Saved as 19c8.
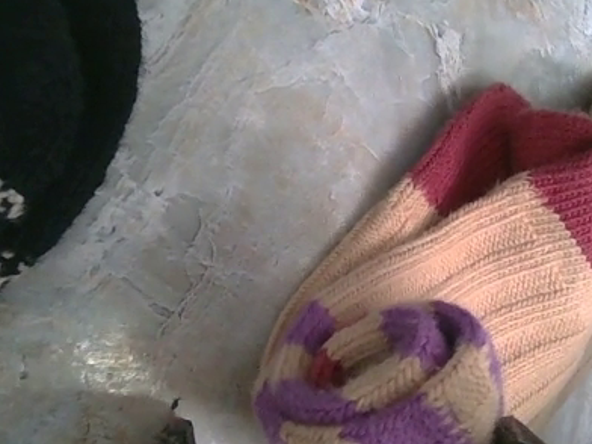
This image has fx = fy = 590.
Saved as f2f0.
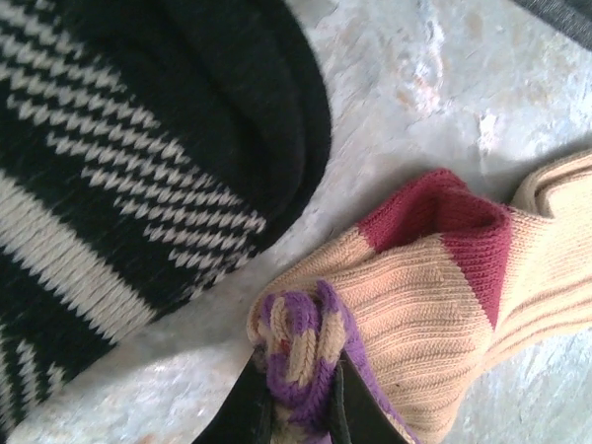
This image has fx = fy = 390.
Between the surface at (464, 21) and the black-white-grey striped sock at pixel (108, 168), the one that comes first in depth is the black-white-grey striped sock at pixel (108, 168).
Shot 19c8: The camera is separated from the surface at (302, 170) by 107 mm.
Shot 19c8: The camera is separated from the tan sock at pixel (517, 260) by 112 mm.
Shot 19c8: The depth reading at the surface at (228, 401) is 102 mm.
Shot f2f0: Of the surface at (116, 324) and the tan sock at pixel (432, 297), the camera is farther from the tan sock at pixel (432, 297).
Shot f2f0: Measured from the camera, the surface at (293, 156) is 75 mm away.
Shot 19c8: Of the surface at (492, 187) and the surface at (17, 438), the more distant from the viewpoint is the surface at (492, 187).
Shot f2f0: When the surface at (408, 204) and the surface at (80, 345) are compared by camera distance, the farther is the surface at (408, 204).
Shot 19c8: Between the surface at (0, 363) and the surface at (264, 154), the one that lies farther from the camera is the surface at (264, 154).
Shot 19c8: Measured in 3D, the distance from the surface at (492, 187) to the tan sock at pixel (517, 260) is 15 mm.
